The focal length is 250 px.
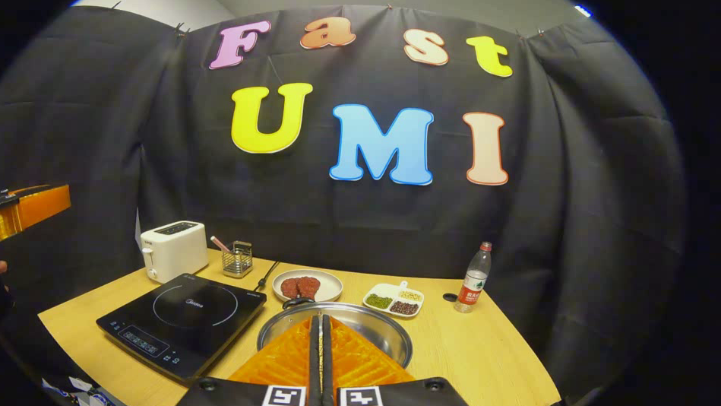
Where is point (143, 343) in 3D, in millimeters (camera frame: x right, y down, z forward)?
(-337, 257, 206)

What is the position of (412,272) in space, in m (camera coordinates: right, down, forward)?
(0.198, 0.283, 0.844)

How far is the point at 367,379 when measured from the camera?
75mm

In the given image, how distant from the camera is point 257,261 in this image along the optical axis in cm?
78.0

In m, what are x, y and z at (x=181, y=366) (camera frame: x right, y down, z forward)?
(-0.249, 0.271, 0.203)

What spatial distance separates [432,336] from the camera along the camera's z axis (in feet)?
1.55

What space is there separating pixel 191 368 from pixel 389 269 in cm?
72.9

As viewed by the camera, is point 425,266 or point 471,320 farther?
point 425,266

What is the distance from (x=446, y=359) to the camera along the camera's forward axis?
0.39 metres

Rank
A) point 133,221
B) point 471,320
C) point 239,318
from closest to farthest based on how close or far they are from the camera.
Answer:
point 239,318
point 471,320
point 133,221

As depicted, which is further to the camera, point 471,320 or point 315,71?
point 315,71

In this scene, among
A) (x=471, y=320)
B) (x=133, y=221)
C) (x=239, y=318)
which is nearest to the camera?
(x=239, y=318)

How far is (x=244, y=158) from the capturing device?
84.5cm

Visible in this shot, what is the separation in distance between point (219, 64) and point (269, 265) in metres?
1.02

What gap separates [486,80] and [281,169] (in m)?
0.93

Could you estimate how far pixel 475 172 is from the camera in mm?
805

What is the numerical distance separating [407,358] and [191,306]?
0.43m

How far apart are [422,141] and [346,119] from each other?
281 mm

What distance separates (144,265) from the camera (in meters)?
0.79

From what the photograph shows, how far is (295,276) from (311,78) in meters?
0.81

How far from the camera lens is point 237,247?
2.318ft

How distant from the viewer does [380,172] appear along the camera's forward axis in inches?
32.52

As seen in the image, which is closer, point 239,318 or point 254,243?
point 239,318
